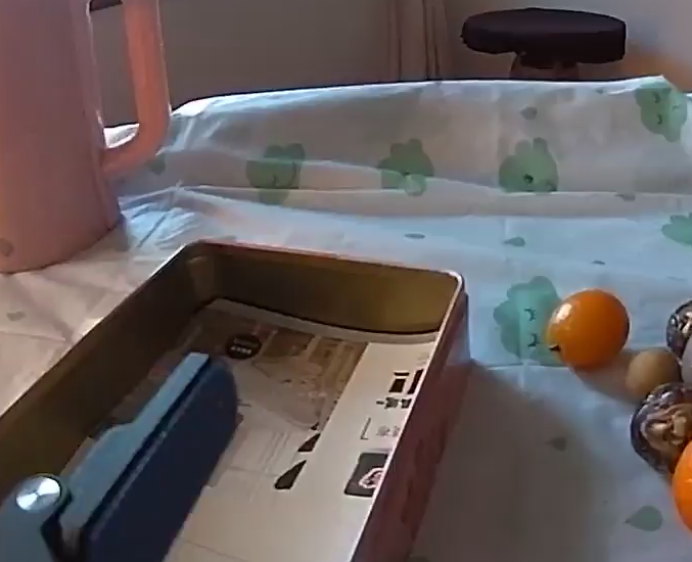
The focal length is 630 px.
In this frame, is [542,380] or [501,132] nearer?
[542,380]

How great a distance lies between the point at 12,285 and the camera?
0.385m

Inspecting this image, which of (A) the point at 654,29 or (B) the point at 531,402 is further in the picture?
(A) the point at 654,29

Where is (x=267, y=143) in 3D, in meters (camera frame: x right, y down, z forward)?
(-0.062, -0.103, 0.471)

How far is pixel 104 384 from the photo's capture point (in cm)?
27.1

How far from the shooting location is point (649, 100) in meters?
0.435

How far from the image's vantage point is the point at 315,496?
0.232 meters

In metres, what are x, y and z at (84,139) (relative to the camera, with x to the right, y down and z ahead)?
(-0.191, -0.091, 0.411)

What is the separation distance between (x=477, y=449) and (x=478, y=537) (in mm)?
45

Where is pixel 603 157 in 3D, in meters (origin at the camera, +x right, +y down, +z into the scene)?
(0.188, -0.089, 0.425)

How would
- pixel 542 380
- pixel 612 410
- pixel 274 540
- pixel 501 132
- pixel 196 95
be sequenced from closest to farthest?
pixel 274 540, pixel 612 410, pixel 542 380, pixel 501 132, pixel 196 95

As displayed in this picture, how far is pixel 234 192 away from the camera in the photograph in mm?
455

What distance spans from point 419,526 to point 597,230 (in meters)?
0.245

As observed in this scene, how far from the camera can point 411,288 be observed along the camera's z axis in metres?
0.286

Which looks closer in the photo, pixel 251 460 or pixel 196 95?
pixel 251 460

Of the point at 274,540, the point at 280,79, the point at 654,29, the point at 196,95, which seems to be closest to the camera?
the point at 274,540

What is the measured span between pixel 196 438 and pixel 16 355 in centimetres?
26.8

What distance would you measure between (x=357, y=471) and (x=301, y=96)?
338 millimetres

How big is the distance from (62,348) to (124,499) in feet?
0.883

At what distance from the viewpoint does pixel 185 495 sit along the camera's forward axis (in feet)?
0.331

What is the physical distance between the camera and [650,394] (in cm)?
22.0

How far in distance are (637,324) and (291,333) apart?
175 millimetres

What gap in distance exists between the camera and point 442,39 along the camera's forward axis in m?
2.338
